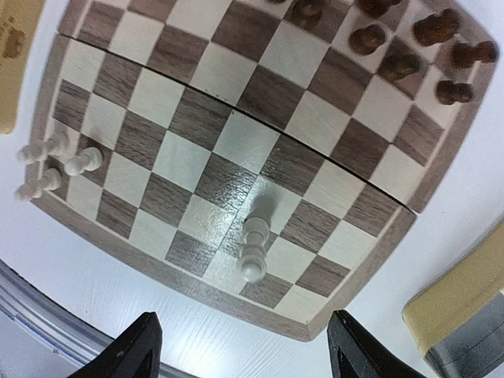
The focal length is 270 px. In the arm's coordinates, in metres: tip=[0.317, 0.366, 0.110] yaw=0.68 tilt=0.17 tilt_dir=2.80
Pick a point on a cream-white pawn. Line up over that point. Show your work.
Cream-white pawn: at (50, 181)
Where the gripper would land: (251, 266)
Error right in the picture ≈ -0.152 m
Error up in the picture ≈ 0.034 m
Picture right, in the arm's axes = (cos(yaw), sin(yaw)) = (cos(0.68), sin(0.68)) = (0.778, 0.629)
Picture up, in the arm's axes = (-sin(yaw), cos(yaw)) = (-0.629, 0.778)
Move = error right × picture right + error up × picture up = -0.152 × (0.778, 0.629) + 0.034 × (-0.629, 0.778) = (-0.140, -0.069) m
Goal = tip + move = (0.317, 0.366) + (-0.140, -0.069) = (0.177, 0.297) m
Distance to move = √((-0.140)² + (-0.069)²) = 0.156 m
Already lined up (within 0.02 m)? 0.156 ≥ 0.02, so no
